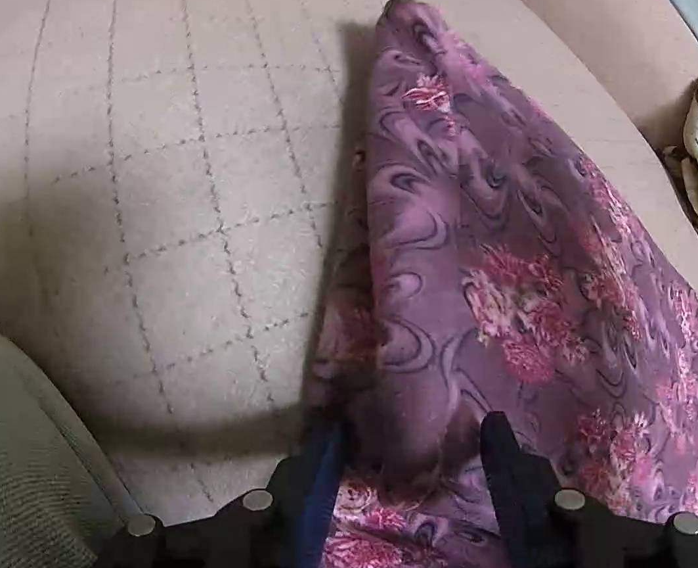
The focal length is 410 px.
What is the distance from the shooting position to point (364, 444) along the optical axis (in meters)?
0.11

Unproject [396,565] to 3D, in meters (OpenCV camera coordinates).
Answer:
(0.012, 0.087, 0.103)

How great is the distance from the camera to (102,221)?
10.8cm

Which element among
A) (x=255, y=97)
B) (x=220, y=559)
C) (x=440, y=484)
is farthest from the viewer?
(x=255, y=97)

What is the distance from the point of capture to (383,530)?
0.10 m

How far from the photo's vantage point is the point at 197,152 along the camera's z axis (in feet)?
0.42

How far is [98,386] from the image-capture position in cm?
9.8

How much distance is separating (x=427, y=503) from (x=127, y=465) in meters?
0.09

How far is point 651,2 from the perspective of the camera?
0.39 meters

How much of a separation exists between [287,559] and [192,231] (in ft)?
0.32

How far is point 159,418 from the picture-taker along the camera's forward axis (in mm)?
103

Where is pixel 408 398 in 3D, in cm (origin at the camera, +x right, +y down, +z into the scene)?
(1.6, 3.1, 10.4)

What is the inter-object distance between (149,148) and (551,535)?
0.506 feet

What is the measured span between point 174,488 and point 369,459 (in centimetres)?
5.8

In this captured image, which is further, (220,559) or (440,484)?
(440,484)

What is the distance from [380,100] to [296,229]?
2.43 inches

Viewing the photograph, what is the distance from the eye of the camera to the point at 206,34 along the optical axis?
14.1 centimetres

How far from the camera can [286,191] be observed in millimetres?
141

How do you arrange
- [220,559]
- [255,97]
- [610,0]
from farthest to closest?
[610,0] > [255,97] > [220,559]

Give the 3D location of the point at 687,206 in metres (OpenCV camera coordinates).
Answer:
(0.584, -0.152, 0.516)

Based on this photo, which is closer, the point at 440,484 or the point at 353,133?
the point at 440,484

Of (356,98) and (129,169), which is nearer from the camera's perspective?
(129,169)

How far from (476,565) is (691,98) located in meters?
0.80
